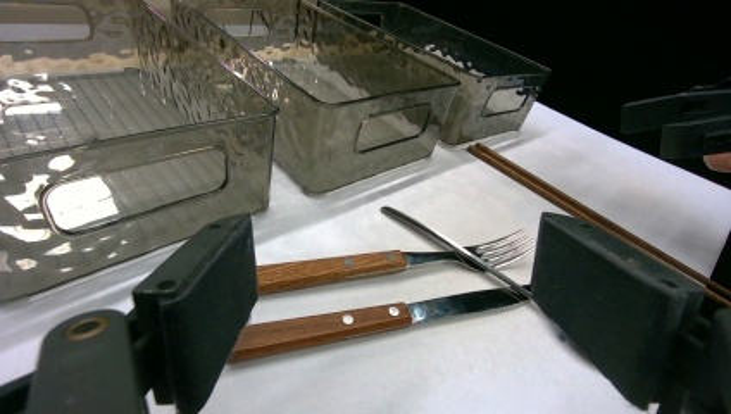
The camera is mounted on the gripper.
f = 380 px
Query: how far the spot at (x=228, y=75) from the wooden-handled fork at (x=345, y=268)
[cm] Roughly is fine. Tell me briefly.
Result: Around 15 cm, point to point.
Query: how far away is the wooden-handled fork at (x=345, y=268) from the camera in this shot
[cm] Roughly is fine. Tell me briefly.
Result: Depth: 22 cm.
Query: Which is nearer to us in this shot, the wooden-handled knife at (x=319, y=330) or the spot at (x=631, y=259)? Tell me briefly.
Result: The spot at (x=631, y=259) is in front.
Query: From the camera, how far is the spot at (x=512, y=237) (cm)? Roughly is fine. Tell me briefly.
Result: Its depth is about 30 cm.
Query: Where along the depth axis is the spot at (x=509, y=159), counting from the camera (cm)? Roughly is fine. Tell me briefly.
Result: Around 40 cm.
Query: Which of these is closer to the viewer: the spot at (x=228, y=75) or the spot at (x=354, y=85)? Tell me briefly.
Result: That's the spot at (x=228, y=75).
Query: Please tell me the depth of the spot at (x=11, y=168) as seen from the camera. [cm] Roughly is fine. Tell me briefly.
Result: 14 cm from the camera.
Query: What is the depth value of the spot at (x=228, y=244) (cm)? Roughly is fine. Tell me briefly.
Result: It's about 8 cm away.
